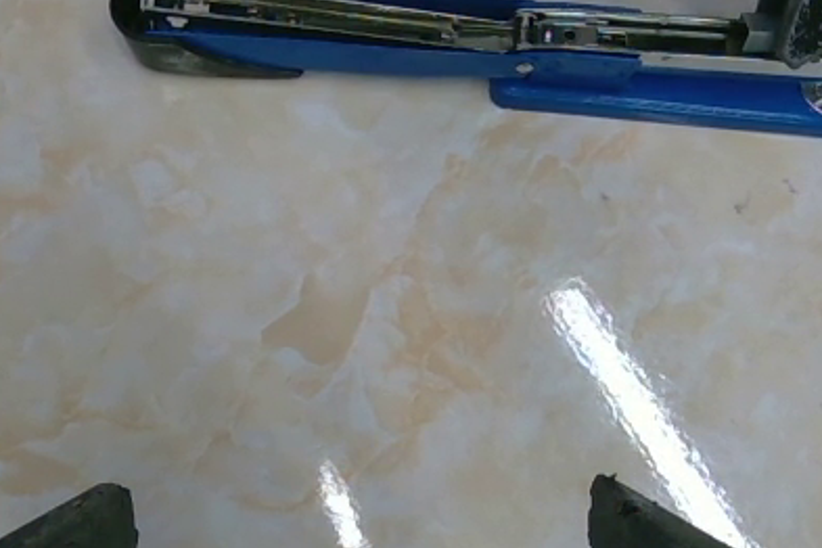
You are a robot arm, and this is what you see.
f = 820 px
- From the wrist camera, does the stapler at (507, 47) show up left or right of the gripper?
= right
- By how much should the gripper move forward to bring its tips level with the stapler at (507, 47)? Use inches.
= 7.9
